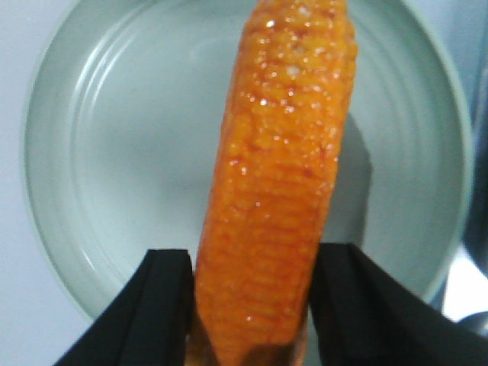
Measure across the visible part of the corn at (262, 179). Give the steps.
True size ≈ 3.4 cm
Endpoints: (214, 170), (332, 192)
Size in the image = √((332 - 214)² + (192 - 170)²) = 120 px
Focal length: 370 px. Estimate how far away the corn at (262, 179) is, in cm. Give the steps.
Distance from the camera = focal length × true size / size in the image = 370 × 3.4 / 120 = 10.5 cm
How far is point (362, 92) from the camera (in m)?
0.159
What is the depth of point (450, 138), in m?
0.138
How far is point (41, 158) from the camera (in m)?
0.188
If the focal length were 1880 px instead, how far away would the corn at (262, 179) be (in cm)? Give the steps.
Distance from the camera = focal length × true size / size in the image = 1880 × 3.4 / 120 = 53.3 cm
